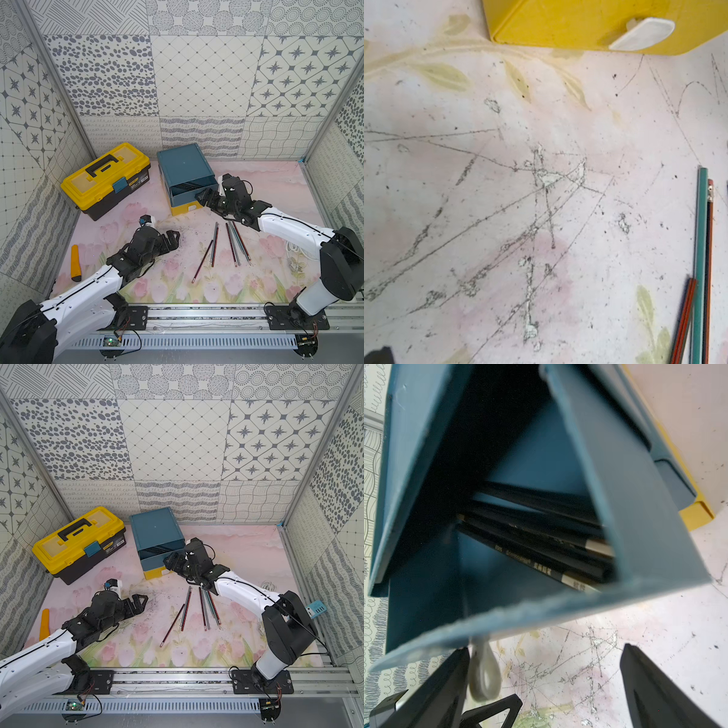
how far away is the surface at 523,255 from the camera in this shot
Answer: Close to 19.2 cm.
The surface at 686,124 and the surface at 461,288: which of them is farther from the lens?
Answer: I'd go with the surface at 686,124.
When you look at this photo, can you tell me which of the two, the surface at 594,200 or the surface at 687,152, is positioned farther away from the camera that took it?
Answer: The surface at 687,152 is deeper.
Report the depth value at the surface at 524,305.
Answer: Somewhere near 18.8 cm.
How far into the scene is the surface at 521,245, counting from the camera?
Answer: That's 19.2 cm.
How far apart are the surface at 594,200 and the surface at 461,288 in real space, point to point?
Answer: Roughly 9.6 cm in a straight line.
